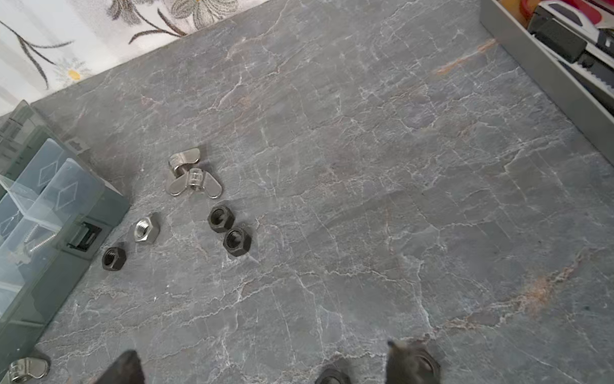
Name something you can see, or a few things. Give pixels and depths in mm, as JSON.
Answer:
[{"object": "silver nut", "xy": [144, 228], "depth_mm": 333}, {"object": "metal tray", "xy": [569, 104], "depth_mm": 243}, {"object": "grey organizer box", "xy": [13, 352], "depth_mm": 311}]

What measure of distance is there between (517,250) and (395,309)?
0.081m

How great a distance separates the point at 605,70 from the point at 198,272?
1.036ft

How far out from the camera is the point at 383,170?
11.00 inches

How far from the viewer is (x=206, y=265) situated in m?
0.299

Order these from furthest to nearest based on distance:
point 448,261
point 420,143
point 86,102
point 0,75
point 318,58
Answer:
point 0,75
point 86,102
point 318,58
point 420,143
point 448,261

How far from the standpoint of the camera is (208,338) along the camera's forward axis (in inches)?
10.72

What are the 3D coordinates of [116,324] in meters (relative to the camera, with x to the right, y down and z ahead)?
(-0.179, 0.116, 0.307)

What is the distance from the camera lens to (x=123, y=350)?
29.3cm

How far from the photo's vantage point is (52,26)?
1.536 ft

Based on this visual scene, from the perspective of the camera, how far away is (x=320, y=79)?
0.338 meters

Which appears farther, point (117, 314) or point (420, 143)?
point (117, 314)

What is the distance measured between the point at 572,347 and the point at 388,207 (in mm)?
120

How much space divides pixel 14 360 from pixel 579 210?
19.01 inches

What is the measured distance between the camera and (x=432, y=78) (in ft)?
0.977

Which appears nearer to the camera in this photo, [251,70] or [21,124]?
[251,70]

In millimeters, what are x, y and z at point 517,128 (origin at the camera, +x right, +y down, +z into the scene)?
(144, -42, 258)

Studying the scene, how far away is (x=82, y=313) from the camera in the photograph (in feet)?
1.067
